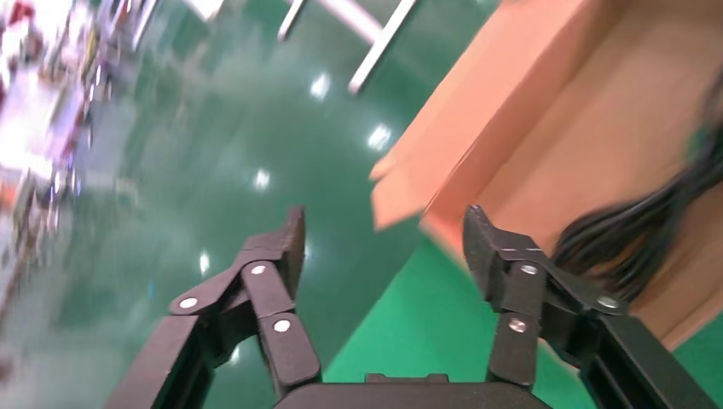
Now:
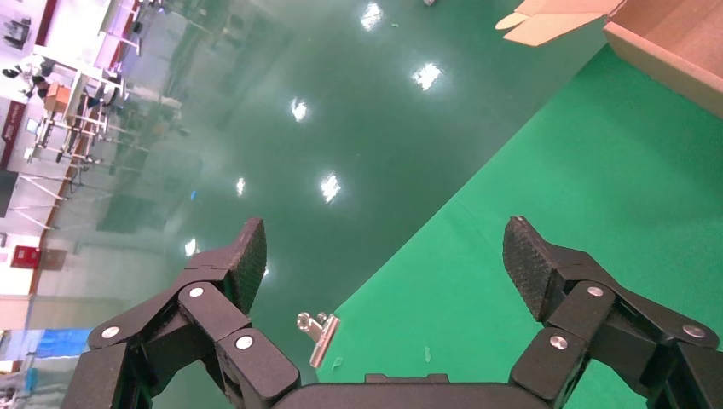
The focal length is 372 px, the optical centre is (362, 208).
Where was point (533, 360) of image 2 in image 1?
on the gripper
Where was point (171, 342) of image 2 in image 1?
on the gripper
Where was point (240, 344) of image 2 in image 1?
on the gripper
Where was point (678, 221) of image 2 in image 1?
hidden
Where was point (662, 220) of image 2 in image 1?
hidden
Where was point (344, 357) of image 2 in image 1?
out of view
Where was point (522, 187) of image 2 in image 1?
[404, 329]
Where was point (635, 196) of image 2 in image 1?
[486, 348]
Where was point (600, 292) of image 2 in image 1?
on the gripper
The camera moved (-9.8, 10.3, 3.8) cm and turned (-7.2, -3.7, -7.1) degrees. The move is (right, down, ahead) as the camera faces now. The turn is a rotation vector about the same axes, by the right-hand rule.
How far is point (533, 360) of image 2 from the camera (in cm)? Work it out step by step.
Same point in image 1: it moves with the camera, so can't triangulate
Depth by eye ≈ 8.0 cm
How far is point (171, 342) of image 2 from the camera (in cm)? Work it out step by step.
Same point in image 1: it moves with the camera, so can't triangulate
Depth by eye ≈ 9.9 cm
